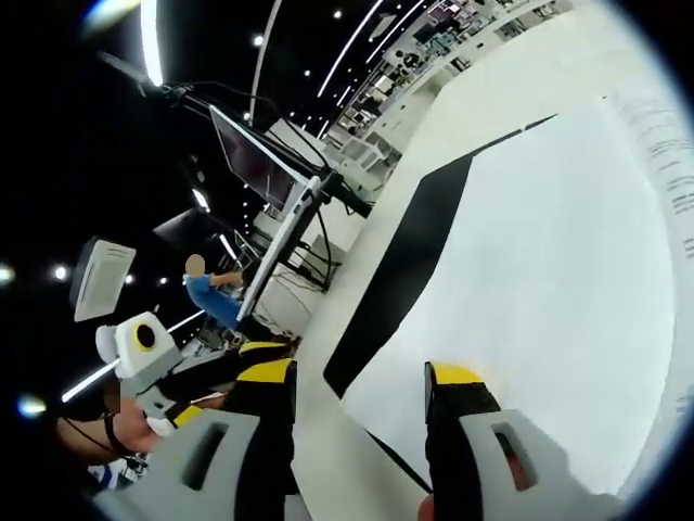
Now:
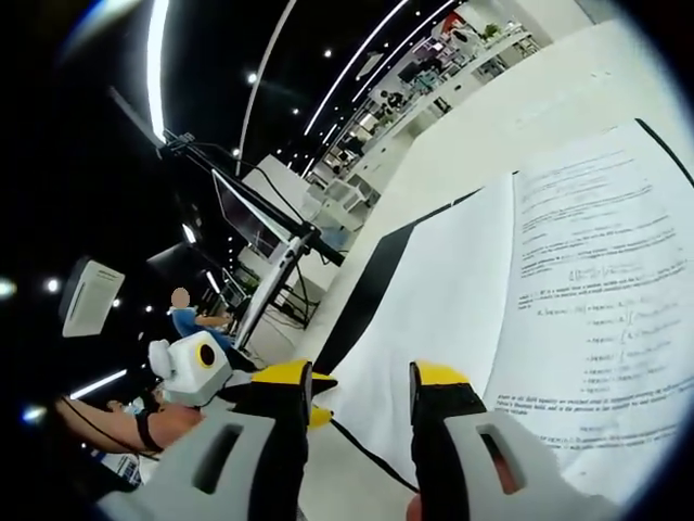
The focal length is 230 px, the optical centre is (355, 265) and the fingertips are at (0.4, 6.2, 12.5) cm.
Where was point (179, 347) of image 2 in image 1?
[120, 331]
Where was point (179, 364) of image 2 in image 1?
[120, 348]
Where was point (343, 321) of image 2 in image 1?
[380, 281]
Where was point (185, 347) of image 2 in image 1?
[123, 330]
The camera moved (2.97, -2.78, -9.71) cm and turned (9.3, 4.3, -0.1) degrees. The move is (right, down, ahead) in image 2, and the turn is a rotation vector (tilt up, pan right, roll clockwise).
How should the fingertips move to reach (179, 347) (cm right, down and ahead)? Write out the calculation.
In image 1: (120, 331)
Lens distortion: too large to triangulate
Depth ≈ 16.7 cm
Right of the camera ≈ -17.5 cm
Down from the camera ≈ 8.1 cm
Offset = (right, down, depth) − fingertips = (-17.5, 8.1, 16.7) − (0.4, 6.2, 12.5) = (-17.9, 1.9, 4.2) cm
Is that point where the fingertips would close? no
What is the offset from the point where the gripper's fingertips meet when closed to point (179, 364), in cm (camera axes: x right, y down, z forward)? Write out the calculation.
In image 1: (120, 348)
Lens distortion: too large to triangulate
Depth ≈ 15.9 cm
Right of the camera ≈ -17.2 cm
Down from the camera ≈ 9.6 cm
Offset = (right, down, depth) − fingertips = (-17.2, 9.6, 15.9) − (0.4, 6.2, 12.5) = (-17.6, 3.4, 3.4) cm
Is that point where the fingertips would close? no
